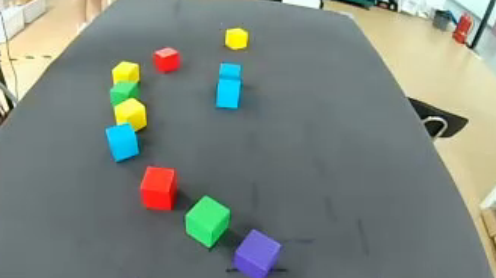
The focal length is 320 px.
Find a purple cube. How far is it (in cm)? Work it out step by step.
Position in the image: (256, 256)
Opposite edges: (245, 272), (268, 237)
Span in the image = √((268 − 245)² + (272 − 237)²) = 42 px
Real span ≈ 3.7 cm
Depth = focal length × real span / span in the image = 320 × 3.7 / 42 = 28.2 cm
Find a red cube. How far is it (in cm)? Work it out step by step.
Position in the image: (159, 185)
Opposite edges: (158, 168), (158, 209)
Span in the image = 209 − 168 = 41 px
Real span ≈ 4.1 cm
Depth = focal length × real span / span in the image = 320 × 4.1 / 41 = 32.0 cm
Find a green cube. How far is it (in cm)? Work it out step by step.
Position in the image: (206, 221)
Opposite edges: (195, 237), (219, 202)
Span in the image = √((219 − 195)² + (237 − 202)²) = 42 px
Real span ≈ 3.9 cm
Depth = focal length × real span / span in the image = 320 × 3.9 / 42 = 29.7 cm
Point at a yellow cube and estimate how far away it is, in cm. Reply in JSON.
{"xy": [129, 112], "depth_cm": 36.2}
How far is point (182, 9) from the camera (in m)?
0.68
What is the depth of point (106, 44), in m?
0.53
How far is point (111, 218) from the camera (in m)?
0.29
